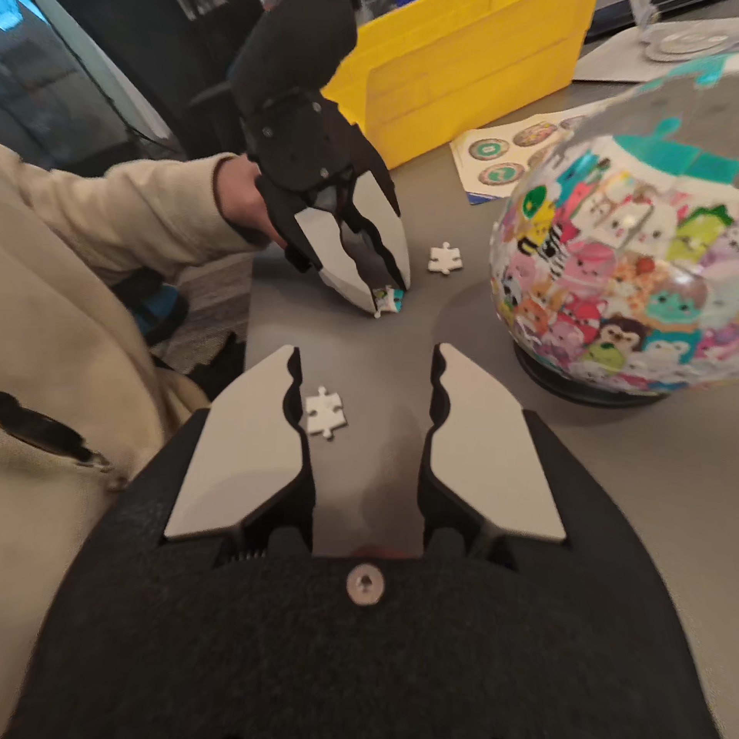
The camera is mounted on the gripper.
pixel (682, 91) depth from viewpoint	10 centimetres
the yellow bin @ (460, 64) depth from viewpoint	34 centimetres
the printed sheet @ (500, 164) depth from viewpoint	34 centimetres
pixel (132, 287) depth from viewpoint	36 centimetres
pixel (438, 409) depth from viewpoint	10 centimetres
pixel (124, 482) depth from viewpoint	22 centimetres
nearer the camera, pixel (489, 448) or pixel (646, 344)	pixel (489, 448)
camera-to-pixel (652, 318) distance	10 centimetres
